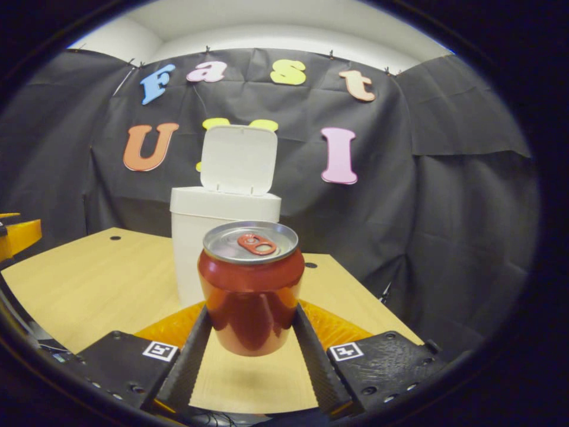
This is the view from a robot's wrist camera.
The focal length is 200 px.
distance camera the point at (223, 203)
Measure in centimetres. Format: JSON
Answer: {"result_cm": 29.5}
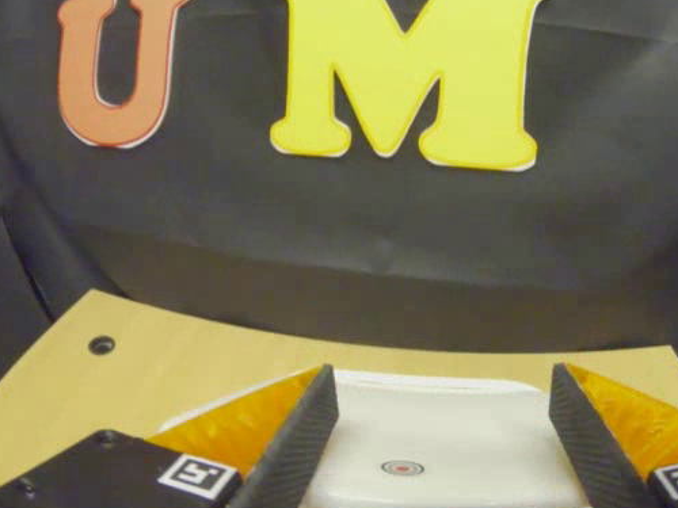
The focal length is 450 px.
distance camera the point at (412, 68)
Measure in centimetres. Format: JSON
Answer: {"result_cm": 45.9}
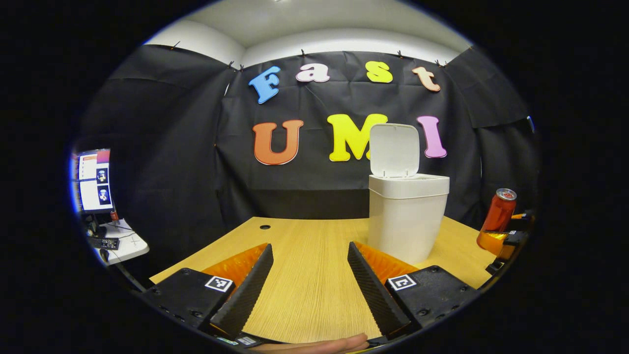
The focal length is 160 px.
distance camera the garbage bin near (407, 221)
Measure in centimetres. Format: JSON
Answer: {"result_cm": 29.1}
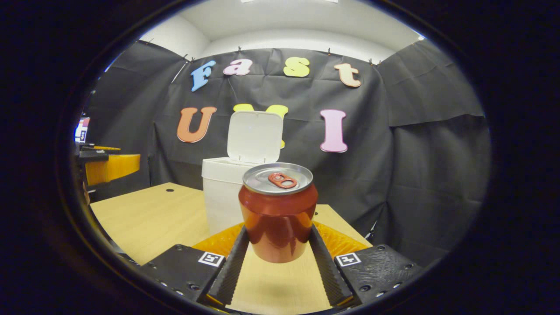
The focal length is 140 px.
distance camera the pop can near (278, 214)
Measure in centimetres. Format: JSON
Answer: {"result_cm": 8.5}
